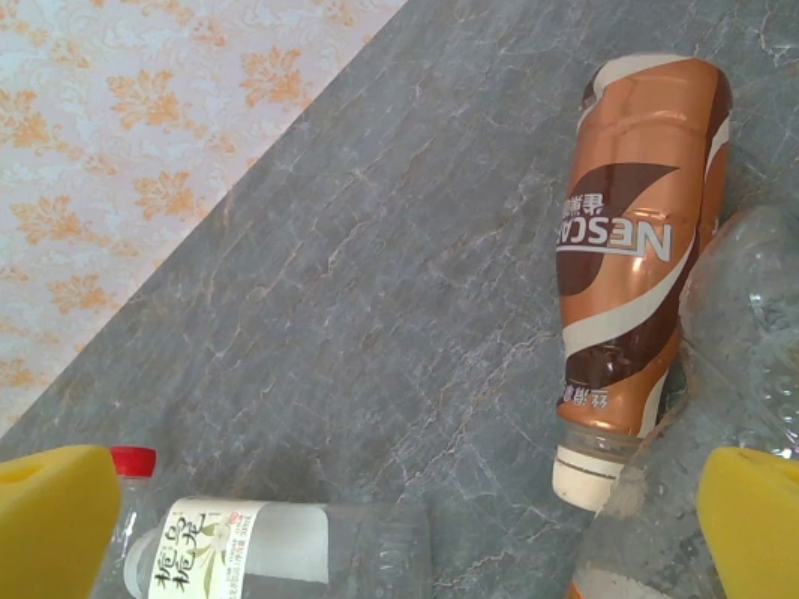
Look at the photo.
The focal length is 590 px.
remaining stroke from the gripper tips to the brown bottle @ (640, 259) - 10.8 cm
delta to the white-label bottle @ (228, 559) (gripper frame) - left: 8.4 cm, then down: 17.7 cm, then forward: 11.5 cm
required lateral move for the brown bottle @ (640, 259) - right
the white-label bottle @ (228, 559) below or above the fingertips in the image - below
